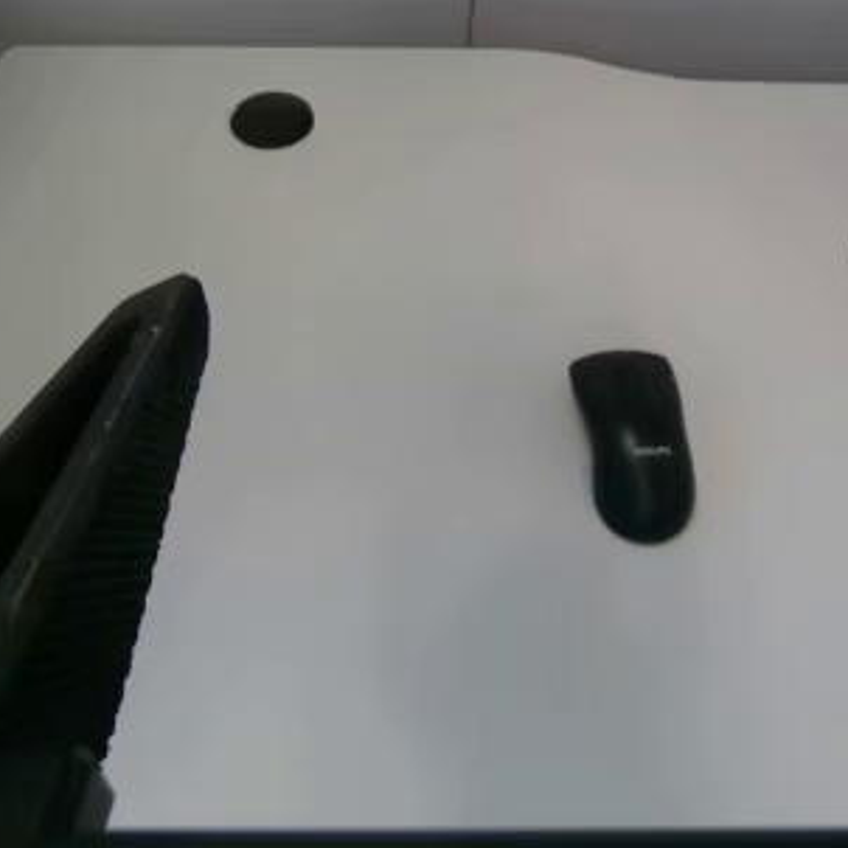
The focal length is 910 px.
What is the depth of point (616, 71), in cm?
69.8
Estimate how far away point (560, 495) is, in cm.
48.7
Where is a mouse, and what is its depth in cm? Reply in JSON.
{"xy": [627, 394], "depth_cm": 48.9}
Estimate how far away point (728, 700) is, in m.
0.431
